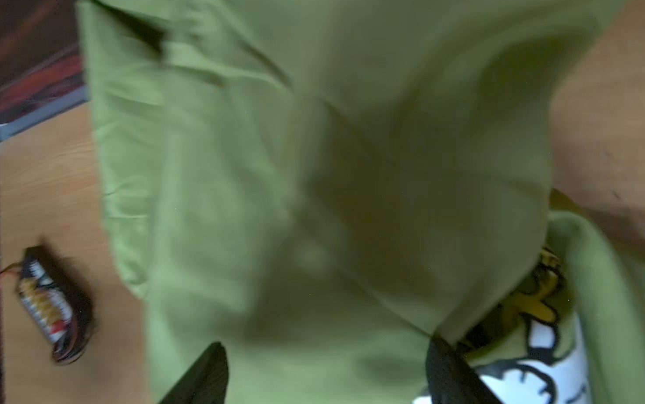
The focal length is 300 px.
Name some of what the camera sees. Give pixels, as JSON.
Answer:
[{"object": "jacket", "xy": [327, 155]}]

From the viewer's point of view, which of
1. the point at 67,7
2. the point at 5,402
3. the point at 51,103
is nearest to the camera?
the point at 67,7

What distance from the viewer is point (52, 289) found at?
0.370 metres

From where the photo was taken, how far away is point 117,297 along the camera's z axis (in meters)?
0.350

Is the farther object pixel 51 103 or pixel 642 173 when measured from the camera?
pixel 51 103

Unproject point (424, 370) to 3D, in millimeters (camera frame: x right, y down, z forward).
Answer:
(35, 54, 103)

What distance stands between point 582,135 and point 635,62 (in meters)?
0.044

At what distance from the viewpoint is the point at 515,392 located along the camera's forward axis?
0.107 metres

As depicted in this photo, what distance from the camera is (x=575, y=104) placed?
0.567 ft

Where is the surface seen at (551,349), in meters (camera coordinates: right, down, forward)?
(0.081, 0.049, 0.106)

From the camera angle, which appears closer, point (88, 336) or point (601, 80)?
point (601, 80)

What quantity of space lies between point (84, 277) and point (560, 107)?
511 millimetres

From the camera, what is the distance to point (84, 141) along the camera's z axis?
377 millimetres

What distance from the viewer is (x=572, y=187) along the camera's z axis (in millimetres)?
174

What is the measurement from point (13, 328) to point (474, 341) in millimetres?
633

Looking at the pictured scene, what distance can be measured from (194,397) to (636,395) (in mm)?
160

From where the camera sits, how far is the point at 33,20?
27.0 cm

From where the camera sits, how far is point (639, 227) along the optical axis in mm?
163
